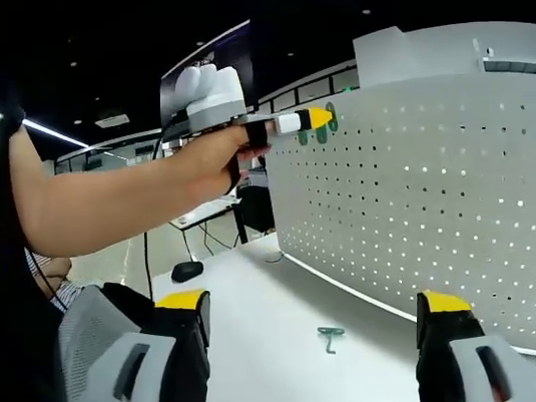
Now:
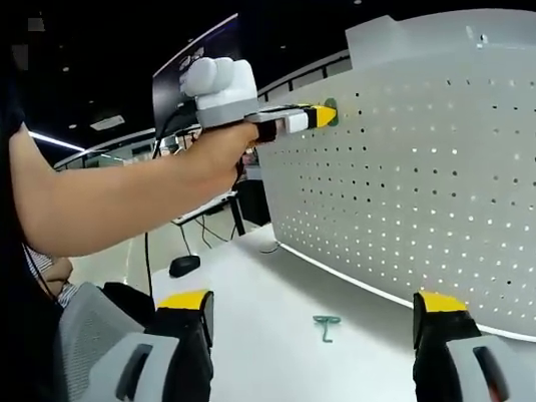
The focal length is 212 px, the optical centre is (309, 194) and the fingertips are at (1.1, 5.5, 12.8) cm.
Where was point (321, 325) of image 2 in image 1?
[325, 336]
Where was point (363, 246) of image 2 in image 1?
[368, 260]
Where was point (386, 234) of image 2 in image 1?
[392, 249]
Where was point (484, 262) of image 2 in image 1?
[486, 279]
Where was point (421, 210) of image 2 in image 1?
[427, 227]
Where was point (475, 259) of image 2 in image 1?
[477, 276]
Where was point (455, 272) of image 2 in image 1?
[458, 288]
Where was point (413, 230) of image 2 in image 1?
[419, 247]
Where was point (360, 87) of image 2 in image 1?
[360, 106]
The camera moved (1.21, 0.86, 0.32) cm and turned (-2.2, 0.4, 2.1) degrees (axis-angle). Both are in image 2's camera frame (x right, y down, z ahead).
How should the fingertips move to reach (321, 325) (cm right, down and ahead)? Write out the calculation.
Same point in image 1: (325, 336)
Lens distortion: too large to triangulate
Estimated depth ≈ 29.7 cm
Right of the camera ≈ 2.0 cm
Down from the camera ≈ 21.2 cm
From the fingertips = (right, down, depth) - fingertips = (2.0, 21.2, 29.7) - (1.1, 5.5, 12.8) = (0.9, 15.7, 16.9) cm
Between the fingers? no
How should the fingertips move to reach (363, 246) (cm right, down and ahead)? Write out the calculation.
Same point in image 1: (368, 260)
Lens distortion: small
Without the rotation = (368, 260) rotated by (2.2, -0.4, -2.1) degrees = (368, 249)
Parallax in x = 368 - 363 = 5 px, too small to triangulate
Estimated depth ≈ 34.5 cm
Right of the camera ≈ 9.2 cm
Down from the camera ≈ 8.7 cm
From the fingertips = (right, down, depth) - fingertips = (9.2, 8.7, 34.5) - (1.1, 5.5, 12.8) = (8.1, 3.2, 21.7) cm
Between the fingers? no
